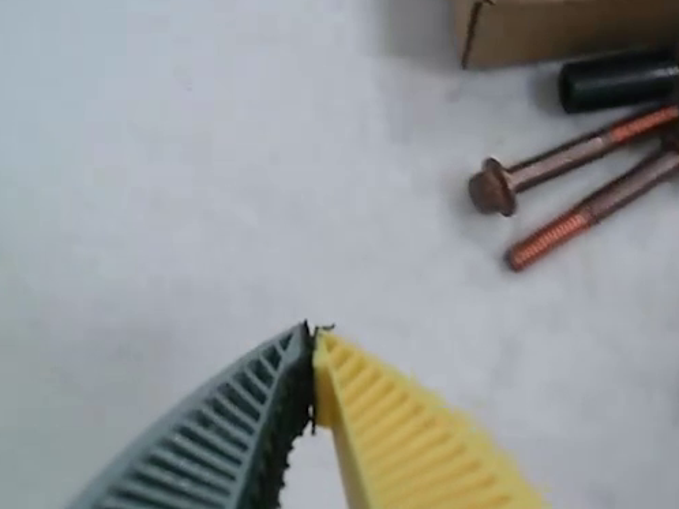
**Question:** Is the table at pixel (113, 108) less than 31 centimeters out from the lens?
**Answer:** yep

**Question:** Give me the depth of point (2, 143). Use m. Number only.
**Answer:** 0.238

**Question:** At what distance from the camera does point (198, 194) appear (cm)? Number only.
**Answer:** 23.1

